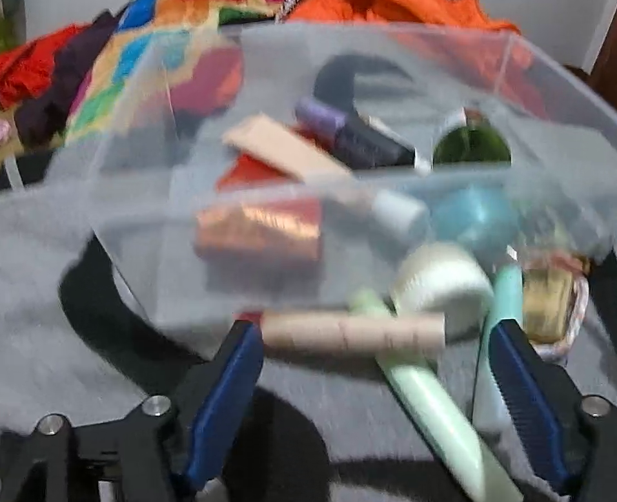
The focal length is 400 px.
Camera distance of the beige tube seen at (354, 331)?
about 140 mm
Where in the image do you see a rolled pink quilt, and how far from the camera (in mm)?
not found
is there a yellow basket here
no
